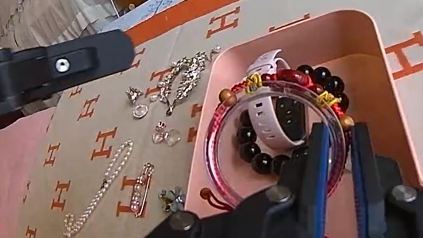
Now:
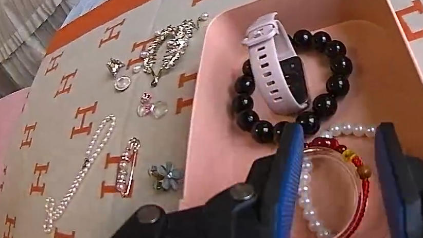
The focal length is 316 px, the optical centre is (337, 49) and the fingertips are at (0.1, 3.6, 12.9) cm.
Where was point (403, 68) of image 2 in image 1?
[392, 106]
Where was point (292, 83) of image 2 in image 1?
[289, 120]
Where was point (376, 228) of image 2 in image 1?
out of view
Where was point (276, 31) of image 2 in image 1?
[274, 70]
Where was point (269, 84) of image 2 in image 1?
[262, 123]
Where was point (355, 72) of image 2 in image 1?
[351, 106]
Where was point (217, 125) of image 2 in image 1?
[220, 156]
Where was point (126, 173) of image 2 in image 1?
[140, 195]
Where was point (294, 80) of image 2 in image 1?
[293, 115]
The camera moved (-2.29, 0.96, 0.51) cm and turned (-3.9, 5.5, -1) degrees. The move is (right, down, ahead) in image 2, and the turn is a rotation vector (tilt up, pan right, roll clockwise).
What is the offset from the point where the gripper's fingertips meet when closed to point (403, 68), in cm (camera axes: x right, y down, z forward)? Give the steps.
In image 1: (392, 106)
Lens distortion: small
With the camera's turn undone = (392, 106) rotated by (3.9, -5.5, 1) degrees = (360, 84)
Parallax in x = 360 − 403 = -43 px
Pixels from centre = 360 − 337 = 23 px
Depth = (focal length × move right − pixels from centre × move ahead) / parallax = (316 × (-2.29) − 23 × 0.51) / (-43) = (-723.64 − 11.73) / (-43) = -735.37 / (-43) = 17.1 cm
Right of the camera = (x − centre x) × depth / focal length = (403 − 337) × 17.1 / 316 = 3.6 cm
Down from the camera = (y − centre y) × depth / focal length = (68 − 49) × 17.1 / 316 = 1.0 cm
From the fingertips = (right, down, depth) − fingertips = (3.6, 1.0, 17.1) − (0.1, 3.6, 12.9) = (3.5, -2.6, 4.2) cm
If I closed now, would that point be between the fingertips? no
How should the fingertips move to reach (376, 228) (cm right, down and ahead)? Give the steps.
In image 1: out of view, so can't triangulate
Depth ≈ 13.9 cm
Right of the camera ≈ 1.9 cm
Down from the camera ≈ 9.0 cm
From the fingertips = (right, down, depth) − fingertips = (1.9, 9.0, 13.9) − (0.1, 3.6, 12.9) = (1.8, 5.4, 1.0) cm
If I closed now, would that point be between the fingertips? no
